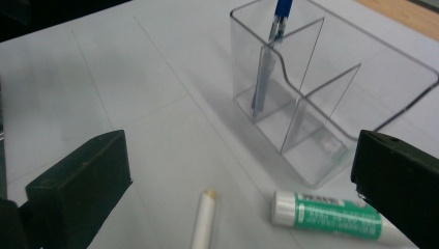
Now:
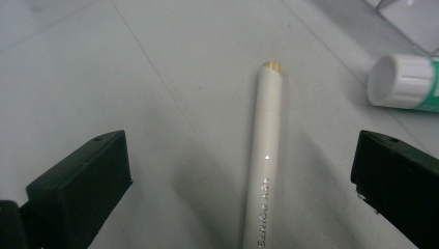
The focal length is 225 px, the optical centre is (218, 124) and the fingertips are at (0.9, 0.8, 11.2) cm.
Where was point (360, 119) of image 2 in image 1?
[267, 232]
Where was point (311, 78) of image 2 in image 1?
[236, 199]
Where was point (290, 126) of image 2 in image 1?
[220, 234]
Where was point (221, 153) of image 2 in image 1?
out of view
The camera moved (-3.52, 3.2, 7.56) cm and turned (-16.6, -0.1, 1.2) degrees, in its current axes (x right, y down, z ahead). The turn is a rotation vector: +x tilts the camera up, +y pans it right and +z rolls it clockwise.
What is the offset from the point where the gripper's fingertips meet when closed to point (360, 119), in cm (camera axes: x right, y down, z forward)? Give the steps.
In image 1: (267, 232)
Lens distortion: small
With the camera's turn undone = (267, 232) rotated by (16.6, 0.1, -1.2) degrees = (265, 159)
Parallax in x = 265 - 360 = -95 px
Pixels from centre = 265 - 218 = 47 px
Depth = (focal length * move right - pixels from centre * move ahead) / parallax = (225 * (-3.52) - 47 * 7.56) / (-95) = (-792 - 355.32) / (-95) = -1147.32 / (-95) = 12.1 cm
Right of the camera = (x - centre x) * depth / focal length = (360 - 218) * 12.1 / 225 = 7.6 cm
Down from the camera = (y - centre y) * depth / focal length = (119 - 124) * 12.1 / 225 = -0.3 cm
Offset = (right, down, depth) - fingertips = (7.6, -0.3, 12.1) - (0.9, 0.8, 11.2) = (6.7, -1.1, 0.9) cm
Between the fingers? no
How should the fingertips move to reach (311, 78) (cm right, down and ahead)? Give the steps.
In image 1: (236, 199)
Lens distortion: small
With the camera's turn undone = (236, 199) rotated by (16.6, 0.1, -1.2) degrees = (236, 131)
Parallax in x = 236 - 311 = -75 px
Pixels from centre = 236 - 218 = 18 px
Depth = (focal length * move right - pixels from centre * move ahead) / parallax = (225 * (-3.52) - 18 * 7.56) / (-75) = (-792 - 136.08) / (-75) = -928.08 / (-75) = 12.4 cm
Right of the camera = (x - centre x) * depth / focal length = (311 - 218) * 12.4 / 225 = 5.1 cm
Down from the camera = (y - centre y) * depth / focal length = (78 - 124) * 12.4 / 225 = -2.5 cm
Offset = (right, down, depth) - fingertips = (5.1, -2.5, 12.4) - (0.9, 0.8, 11.2) = (4.2, -3.3, 1.2) cm
Between the fingers? no
